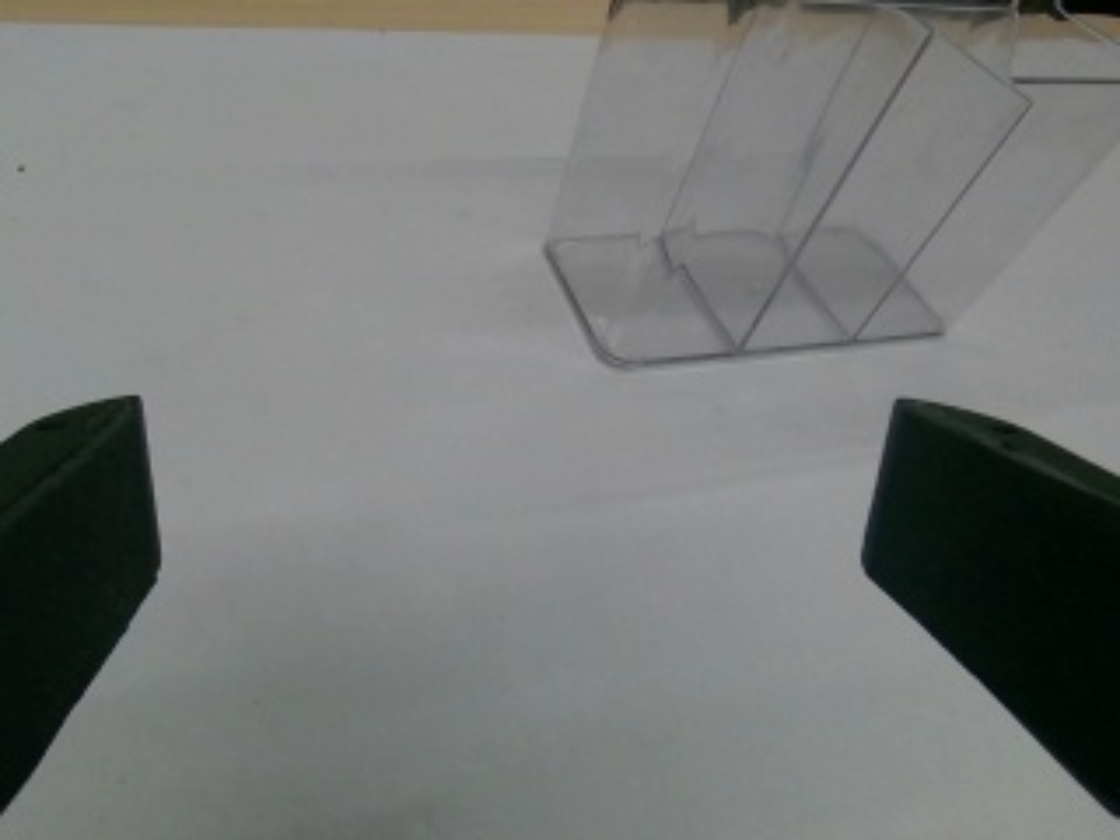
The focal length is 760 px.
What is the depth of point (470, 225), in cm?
25.3
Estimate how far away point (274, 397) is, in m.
0.19
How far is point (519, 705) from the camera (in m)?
0.15
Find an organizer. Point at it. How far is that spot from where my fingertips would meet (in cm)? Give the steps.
Where the fingertips would meet: at (530, 433), depth: about 11.2 cm
Organizer: at (831, 155), depth: about 18.6 cm
Forward = object depth - fingertip depth = 18.6 - 11.2 = 7.4 cm
Right of the fingertips: about 8.1 cm
Down from the fingertips: about -6.7 cm
Distance = sqrt(forward^2 + right^2 + down^2) = sqrt(7.4^2 + 8.1^2 + (-6.7)^2) = 12.9 cm
